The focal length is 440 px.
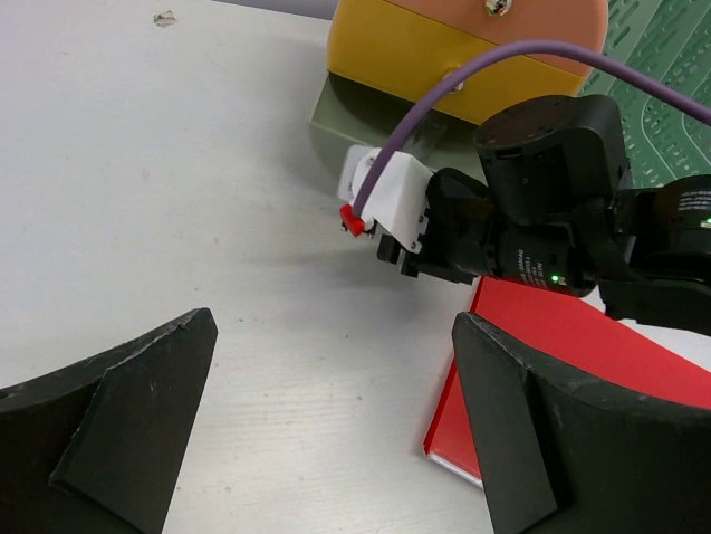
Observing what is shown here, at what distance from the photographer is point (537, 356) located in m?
0.10

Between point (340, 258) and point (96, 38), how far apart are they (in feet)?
1.20

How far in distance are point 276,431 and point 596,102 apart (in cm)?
30.8

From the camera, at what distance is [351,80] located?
439 mm

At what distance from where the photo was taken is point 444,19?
1.170ft

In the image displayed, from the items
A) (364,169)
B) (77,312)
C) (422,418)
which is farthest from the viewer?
(422,418)

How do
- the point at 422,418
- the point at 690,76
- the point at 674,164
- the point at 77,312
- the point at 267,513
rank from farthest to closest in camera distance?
the point at 674,164
the point at 690,76
the point at 422,418
the point at 77,312
the point at 267,513

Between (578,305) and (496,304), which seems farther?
(578,305)

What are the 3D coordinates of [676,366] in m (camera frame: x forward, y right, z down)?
(0.490, 0.359, 0.112)

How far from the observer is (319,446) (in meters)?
0.35

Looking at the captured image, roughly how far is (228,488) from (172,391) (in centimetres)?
24.4

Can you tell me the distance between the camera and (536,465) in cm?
8.4

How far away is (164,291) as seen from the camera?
369 mm

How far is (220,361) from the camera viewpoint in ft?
1.17

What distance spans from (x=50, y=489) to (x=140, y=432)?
0.094 ft

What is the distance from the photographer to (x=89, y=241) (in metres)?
0.37

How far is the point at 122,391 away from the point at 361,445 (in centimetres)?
29.8

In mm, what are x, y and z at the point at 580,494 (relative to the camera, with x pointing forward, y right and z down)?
(69, 36, 36)

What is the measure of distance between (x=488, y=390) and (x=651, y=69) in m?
0.57

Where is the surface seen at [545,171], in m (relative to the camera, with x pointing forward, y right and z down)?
(0.231, 0.100, -0.050)

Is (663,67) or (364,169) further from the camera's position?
(663,67)

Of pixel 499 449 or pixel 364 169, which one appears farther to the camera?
pixel 364 169

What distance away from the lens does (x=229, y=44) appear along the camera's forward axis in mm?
528
